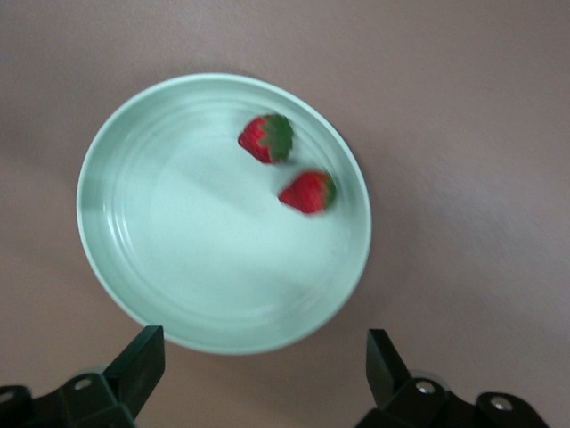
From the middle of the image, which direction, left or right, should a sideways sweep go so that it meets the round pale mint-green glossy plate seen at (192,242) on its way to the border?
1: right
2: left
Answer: 2
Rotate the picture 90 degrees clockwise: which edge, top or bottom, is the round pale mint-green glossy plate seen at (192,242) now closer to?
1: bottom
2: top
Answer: 2
